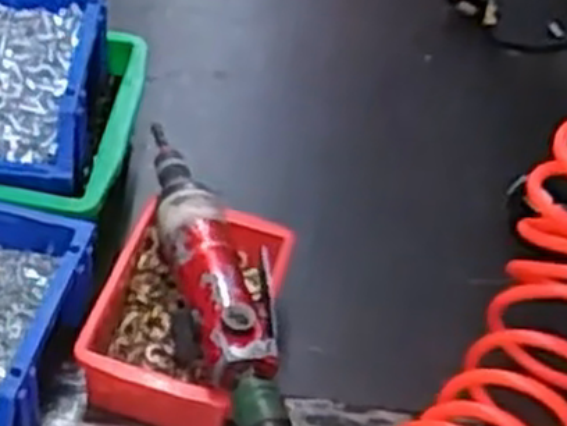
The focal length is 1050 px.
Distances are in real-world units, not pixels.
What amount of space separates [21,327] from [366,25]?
0.436m

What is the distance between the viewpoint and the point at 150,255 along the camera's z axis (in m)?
0.664

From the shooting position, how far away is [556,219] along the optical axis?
2.084 feet

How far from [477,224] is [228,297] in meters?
0.248

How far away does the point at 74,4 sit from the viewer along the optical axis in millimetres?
722

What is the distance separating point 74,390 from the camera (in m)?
0.627

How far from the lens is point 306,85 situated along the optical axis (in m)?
0.844

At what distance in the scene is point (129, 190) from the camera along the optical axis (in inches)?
31.19

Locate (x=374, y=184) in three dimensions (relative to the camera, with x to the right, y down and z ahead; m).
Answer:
(0.065, -0.020, 0.789)

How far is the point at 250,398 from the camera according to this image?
0.543m

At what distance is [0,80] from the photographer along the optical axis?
68.7 cm

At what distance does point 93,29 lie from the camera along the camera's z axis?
0.712 metres

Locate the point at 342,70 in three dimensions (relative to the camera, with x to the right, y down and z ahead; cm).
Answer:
(4.5, -11.1, 86.4)

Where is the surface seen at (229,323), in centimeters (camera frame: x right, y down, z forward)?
(-2.9, 6.0, 56.8)
